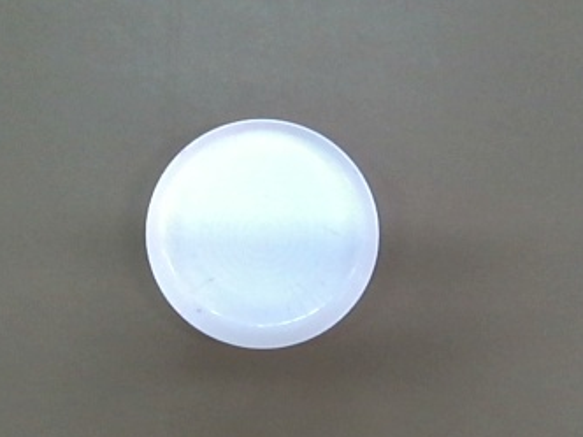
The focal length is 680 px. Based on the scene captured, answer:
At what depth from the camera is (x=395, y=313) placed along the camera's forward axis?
1.887ft

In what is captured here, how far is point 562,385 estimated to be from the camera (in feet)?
1.930

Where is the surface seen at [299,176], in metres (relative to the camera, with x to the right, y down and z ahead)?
(0.006, -0.034, 0.554)

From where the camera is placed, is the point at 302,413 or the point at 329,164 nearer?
the point at 329,164

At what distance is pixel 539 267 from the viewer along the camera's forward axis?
1.877 ft

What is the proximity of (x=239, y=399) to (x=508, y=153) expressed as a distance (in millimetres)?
306

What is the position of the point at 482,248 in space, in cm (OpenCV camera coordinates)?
(16.0, 2.5, 56.9)

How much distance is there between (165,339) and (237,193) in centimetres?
13.9

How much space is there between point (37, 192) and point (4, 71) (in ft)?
0.317

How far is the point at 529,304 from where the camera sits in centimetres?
57.7

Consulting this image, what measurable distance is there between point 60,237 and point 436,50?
0.338m

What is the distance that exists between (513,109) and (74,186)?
14.16 inches

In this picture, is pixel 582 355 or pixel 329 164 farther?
pixel 582 355

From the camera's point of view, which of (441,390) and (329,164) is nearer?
(329,164)

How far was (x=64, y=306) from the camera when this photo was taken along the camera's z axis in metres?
0.565

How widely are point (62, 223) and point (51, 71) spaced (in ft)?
0.396

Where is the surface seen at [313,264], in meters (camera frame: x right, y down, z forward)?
(0.018, 0.038, 0.566)

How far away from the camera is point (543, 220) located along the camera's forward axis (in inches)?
22.29

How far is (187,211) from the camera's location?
1.819 feet

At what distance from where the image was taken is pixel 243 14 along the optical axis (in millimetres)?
534

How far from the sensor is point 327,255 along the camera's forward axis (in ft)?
1.854
